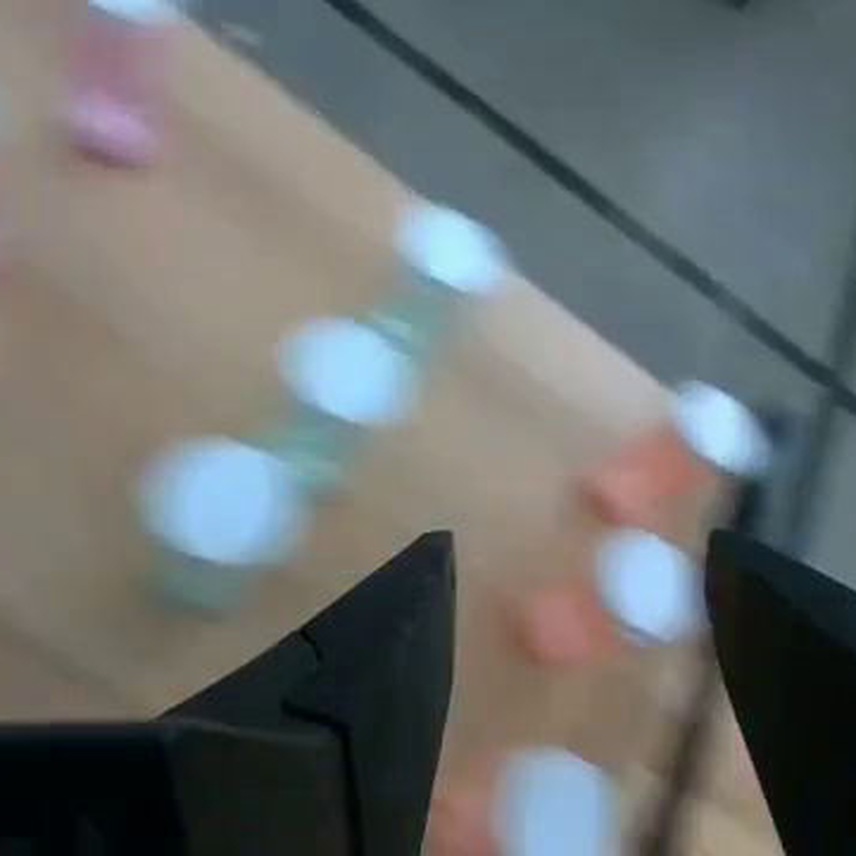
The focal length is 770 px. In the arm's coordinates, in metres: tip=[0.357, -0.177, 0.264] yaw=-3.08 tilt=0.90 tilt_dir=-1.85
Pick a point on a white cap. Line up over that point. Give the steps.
White cap: pixel (350, 376)
Going straight down, the gripper lands at: (380, 688)
Gap right in the image ≈ -0.028 m
Gap up in the image ≈ 0.059 m
Image right, in the arm's axes = (cos(yaw), sin(yaw)) = (cos(-3.08), sin(-3.08)) = (-0.998, -0.062)
Image up, in the arm's axes = (-sin(yaw), cos(yaw)) = (0.062, -0.998)
Move = gap right * image right + gap up * image up = -0.028 * (-0.998, -0.062) + 0.059 * (0.062, -0.998) = (0.032, -0.057) m
Goal = tip + move = (0.357, -0.177) + (0.032, -0.057) = (0.389, -0.234) m
Distance to move = sqrt(0.032^2 + (-0.057)^2) = 0.065 m
Lined up before the move (within 0.02 m)? 0.065 >= 0.02, so no
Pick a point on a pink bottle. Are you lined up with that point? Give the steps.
Pink bottle: pixel (122, 108)
Going straight down, the gripper lands at: (380, 688)
Gap right in the image ≈ -0.100 m
Gap up in the image ≈ 0.153 m
Image right, in the arm's axes = (cos(yaw), sin(yaw)) = (cos(-3.08), sin(-3.08)) = (-0.998, -0.062)
Image up, in the arm's axes = (-sin(yaw), cos(yaw)) = (0.062, -0.998)
Move = gap right * image right + gap up * image up = -0.100 * (-0.998, -0.062) + 0.153 * (0.062, -0.998) = (0.109, -0.146) m
Goal = tip + move = (0.357, -0.177) + (0.109, -0.146) = (0.466, -0.323) m
Distance to move = sqrt(0.109^2 + (-0.146)^2) = 0.182 m
Lined up (within 0.02 m)? 0.182 >= 0.02, so no
